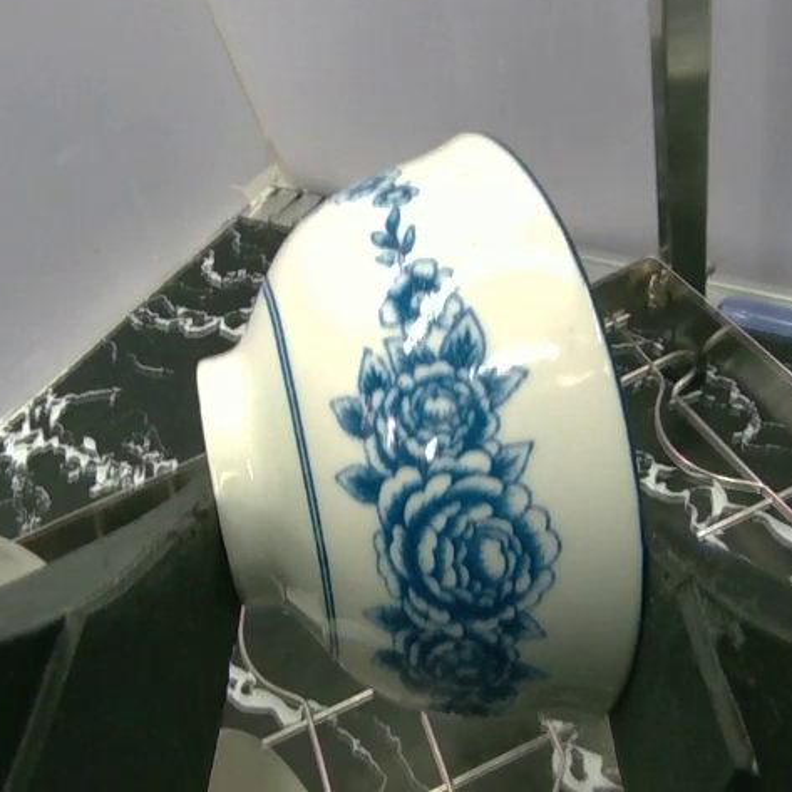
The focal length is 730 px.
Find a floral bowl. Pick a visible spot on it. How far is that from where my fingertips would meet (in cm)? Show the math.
Where the fingertips would meet: pixel (417, 483), depth ≈ 14.9 cm
Floral bowl: pixel (419, 456), depth ≈ 9.8 cm
Forward = object depth - fingertip depth = 9.8 - 14.9 = -5.1 cm
Right of the fingertips ≈ 0.1 cm
Down from the fingertips ≈ -1.0 cm
Distance = √(forward² + right² + down²) = √((-5.1)² + 0.1² + (-1.0)²) = 5.2 cm
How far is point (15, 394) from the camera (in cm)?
51.7
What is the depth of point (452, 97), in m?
0.50
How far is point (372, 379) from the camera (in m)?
0.10
